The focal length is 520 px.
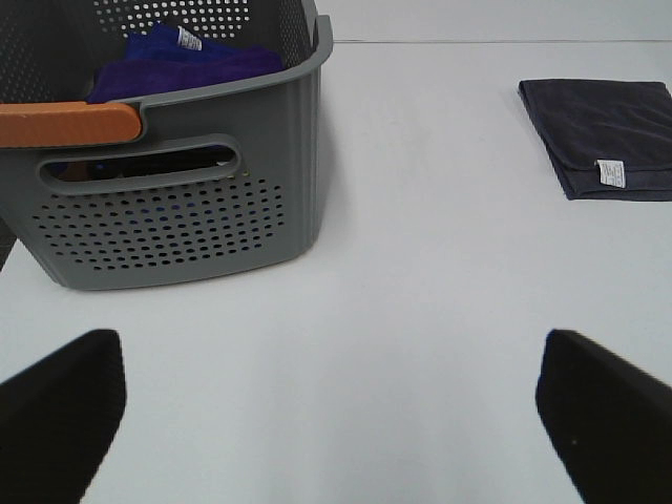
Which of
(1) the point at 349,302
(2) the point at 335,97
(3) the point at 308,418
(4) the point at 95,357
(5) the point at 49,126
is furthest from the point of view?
(2) the point at 335,97

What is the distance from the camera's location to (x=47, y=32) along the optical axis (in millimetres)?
491

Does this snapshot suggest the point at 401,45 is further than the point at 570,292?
Yes

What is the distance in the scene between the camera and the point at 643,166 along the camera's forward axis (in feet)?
1.64

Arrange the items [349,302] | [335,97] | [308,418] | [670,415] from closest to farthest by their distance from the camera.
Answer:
1. [670,415]
2. [308,418]
3. [349,302]
4. [335,97]

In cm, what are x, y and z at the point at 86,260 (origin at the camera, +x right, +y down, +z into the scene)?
(-18.1, 2.3, 38.2)

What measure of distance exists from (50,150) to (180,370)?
0.18m

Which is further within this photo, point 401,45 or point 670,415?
point 401,45

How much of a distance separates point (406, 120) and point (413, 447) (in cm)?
34.4

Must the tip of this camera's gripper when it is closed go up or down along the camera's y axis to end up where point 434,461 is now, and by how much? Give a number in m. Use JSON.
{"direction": "down", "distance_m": 0.119}

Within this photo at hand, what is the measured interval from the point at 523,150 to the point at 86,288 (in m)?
0.43

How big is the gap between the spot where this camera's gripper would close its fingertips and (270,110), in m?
0.21

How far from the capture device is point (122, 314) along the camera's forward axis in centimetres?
40.9

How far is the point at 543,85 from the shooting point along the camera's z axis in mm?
583

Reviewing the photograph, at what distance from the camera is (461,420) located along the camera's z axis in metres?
0.35

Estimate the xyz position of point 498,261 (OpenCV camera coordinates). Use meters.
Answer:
(0.139, 0.028, 0.441)

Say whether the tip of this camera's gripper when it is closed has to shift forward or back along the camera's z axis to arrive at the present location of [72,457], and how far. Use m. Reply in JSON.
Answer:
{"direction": "back", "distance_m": 0.022}

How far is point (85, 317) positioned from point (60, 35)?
0.952ft

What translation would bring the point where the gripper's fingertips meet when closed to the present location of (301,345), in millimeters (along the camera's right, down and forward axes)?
(-24, 56, 270)

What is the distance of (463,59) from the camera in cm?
64.2

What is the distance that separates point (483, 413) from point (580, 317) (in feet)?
0.38

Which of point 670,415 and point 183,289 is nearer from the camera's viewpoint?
point 670,415

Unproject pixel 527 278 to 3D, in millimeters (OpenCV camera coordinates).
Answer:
(160, 41, 430)

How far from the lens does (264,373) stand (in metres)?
0.38

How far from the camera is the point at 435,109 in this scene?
22.68 inches

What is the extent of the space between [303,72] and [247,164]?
2.90 inches

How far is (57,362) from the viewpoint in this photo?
9.8 centimetres
